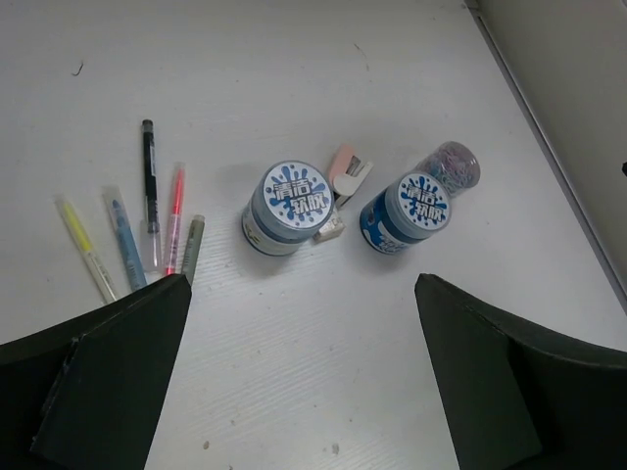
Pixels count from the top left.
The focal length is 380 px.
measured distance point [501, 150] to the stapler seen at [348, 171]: 27.7 centimetres
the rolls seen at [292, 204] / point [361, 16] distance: 36.3 centimetres
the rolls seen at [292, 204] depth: 30.6 centimetres
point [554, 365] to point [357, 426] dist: 30.8 centimetres
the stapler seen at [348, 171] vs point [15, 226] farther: the stapler seen at [348, 171]
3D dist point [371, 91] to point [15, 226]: 39.7 centimetres
